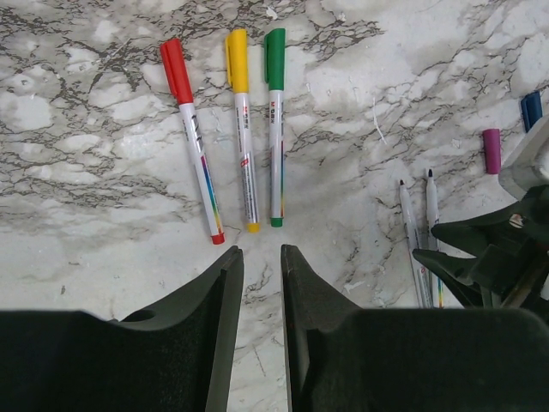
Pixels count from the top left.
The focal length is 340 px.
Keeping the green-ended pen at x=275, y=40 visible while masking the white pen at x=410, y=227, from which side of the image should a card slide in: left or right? Right.
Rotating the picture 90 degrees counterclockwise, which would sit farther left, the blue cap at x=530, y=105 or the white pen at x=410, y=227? The blue cap.
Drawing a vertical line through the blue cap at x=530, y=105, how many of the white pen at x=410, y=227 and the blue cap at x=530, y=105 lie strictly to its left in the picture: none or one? One.
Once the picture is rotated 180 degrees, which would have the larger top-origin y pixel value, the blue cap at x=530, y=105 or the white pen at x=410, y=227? The blue cap.
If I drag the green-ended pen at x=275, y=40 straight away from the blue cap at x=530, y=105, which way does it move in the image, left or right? Left.
